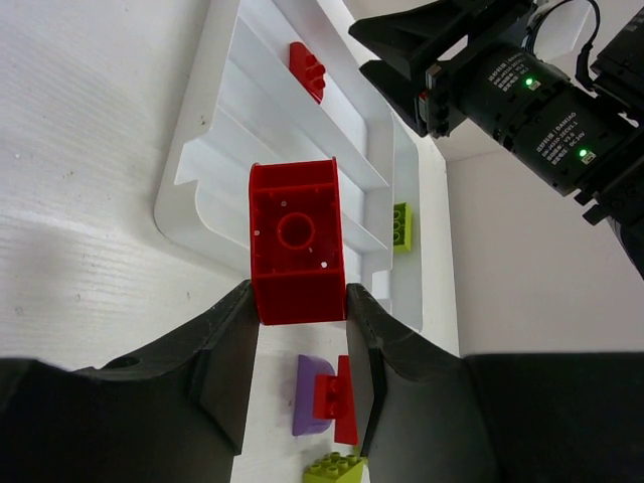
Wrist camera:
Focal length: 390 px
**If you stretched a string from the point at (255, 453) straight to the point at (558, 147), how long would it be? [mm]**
289 millimetres.

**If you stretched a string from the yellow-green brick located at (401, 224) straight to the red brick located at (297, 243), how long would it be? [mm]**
396 millimetres.

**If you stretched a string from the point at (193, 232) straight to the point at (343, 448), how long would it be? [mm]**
263 millimetres.

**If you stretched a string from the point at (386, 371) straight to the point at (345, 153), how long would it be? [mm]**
359 millimetres.

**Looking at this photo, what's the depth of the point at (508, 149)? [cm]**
28.2 centimetres.

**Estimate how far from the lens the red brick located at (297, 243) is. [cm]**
14.0 centimetres.

